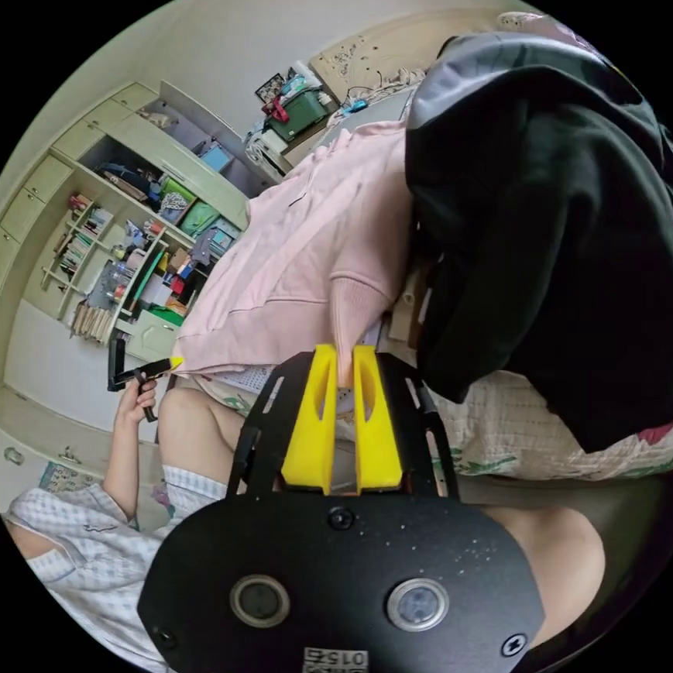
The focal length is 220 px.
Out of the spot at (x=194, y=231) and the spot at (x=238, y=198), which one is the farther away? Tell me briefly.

the spot at (x=238, y=198)

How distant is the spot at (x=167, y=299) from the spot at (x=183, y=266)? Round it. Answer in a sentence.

I get 2 ft.

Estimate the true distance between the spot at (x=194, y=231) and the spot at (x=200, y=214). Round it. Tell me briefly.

Approximately 1 ft.

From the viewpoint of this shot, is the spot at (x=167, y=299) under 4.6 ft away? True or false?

false

